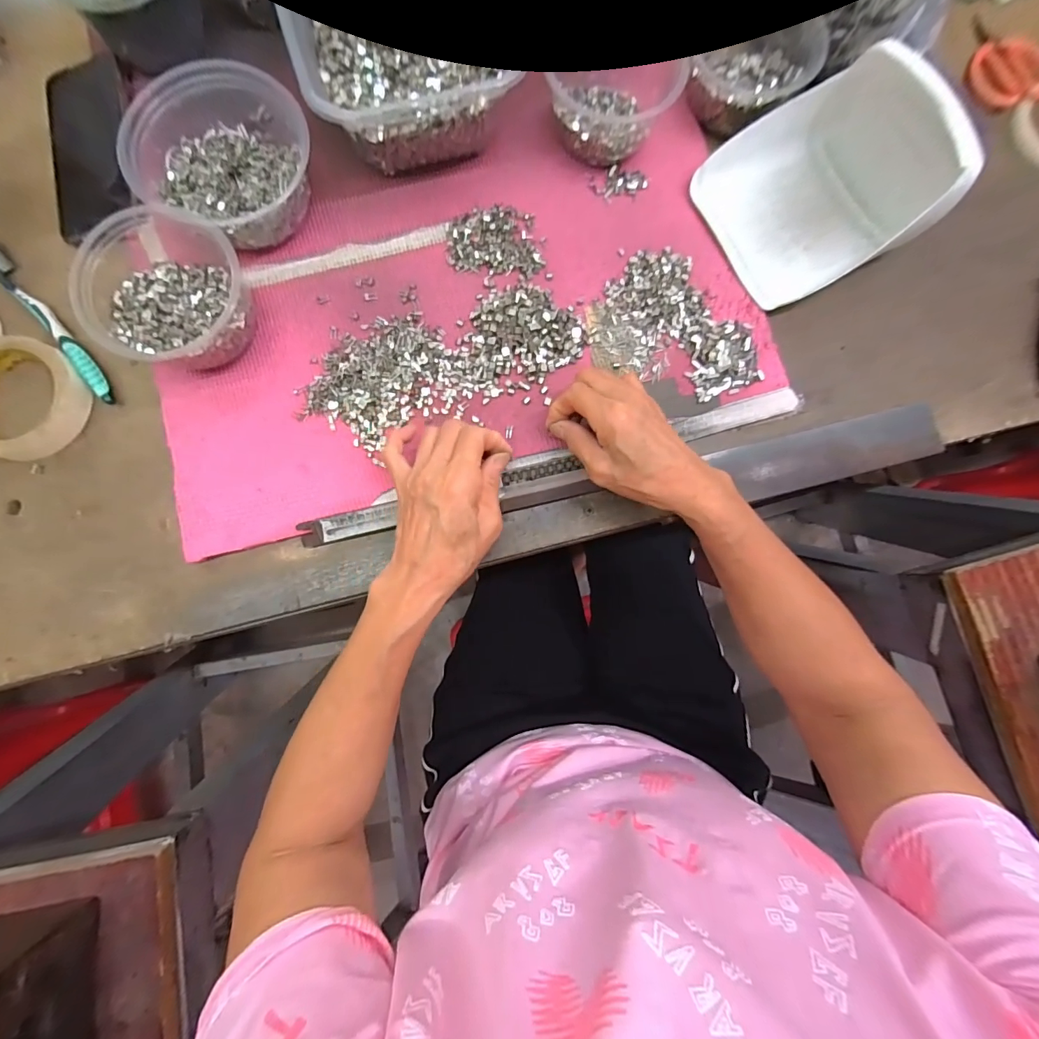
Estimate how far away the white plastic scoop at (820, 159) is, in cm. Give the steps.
Endpoints: (721, 249), (958, 98)
True span ≈ 24.0 cm
Span in the image = √((958 - 721)² + (249 - 98)²) = 281 px
Focal length ≈ 440 px
Distance from the camera = focal length × true span / span in the image = 440 × 24.0 / 281 = 37.6 cm
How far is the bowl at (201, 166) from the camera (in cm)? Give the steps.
Endpoints: (116, 153), (310, 153)
True span ≈ 15.7 cm
Span in the image = 310 - 116 = 194 px
Distance from the camera = focal length × true span / span in the image = 440 × 15.7 / 194 = 35.6 cm
